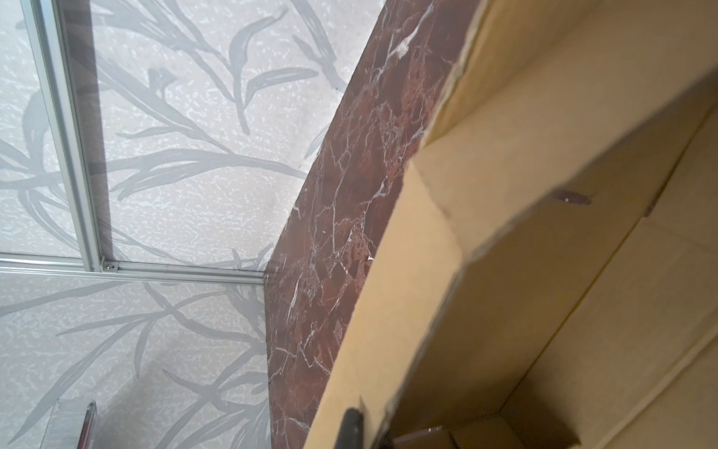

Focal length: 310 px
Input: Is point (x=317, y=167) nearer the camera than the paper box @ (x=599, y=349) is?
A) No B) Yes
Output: A
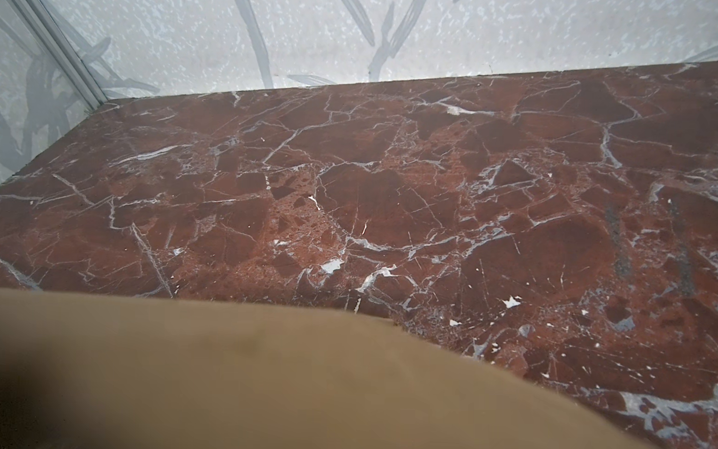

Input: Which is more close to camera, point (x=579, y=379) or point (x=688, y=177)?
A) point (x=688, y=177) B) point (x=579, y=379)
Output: B
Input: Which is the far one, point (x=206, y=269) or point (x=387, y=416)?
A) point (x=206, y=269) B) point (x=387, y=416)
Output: A
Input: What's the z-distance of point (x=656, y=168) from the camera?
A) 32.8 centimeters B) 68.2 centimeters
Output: A
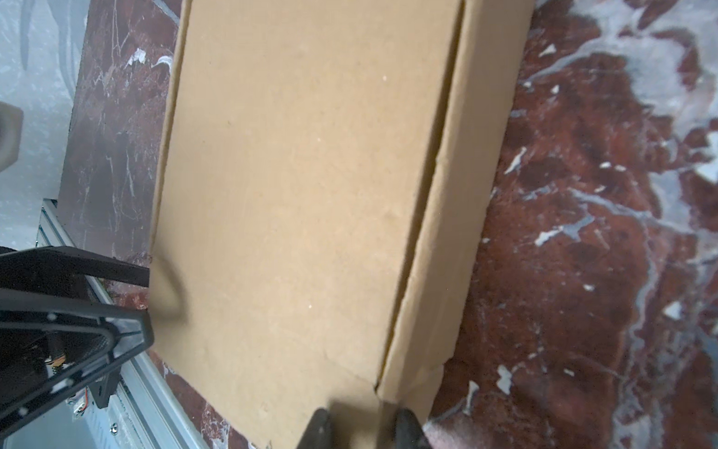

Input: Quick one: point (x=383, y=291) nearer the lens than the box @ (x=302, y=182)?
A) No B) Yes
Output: B
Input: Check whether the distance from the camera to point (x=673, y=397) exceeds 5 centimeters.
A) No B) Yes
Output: B
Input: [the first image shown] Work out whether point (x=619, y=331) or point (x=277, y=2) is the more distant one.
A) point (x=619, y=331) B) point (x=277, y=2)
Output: B
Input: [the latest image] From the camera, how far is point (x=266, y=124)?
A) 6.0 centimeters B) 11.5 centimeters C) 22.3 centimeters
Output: B
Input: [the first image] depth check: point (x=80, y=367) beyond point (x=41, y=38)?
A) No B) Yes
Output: B
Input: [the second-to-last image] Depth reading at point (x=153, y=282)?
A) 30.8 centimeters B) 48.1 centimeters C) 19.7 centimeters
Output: A
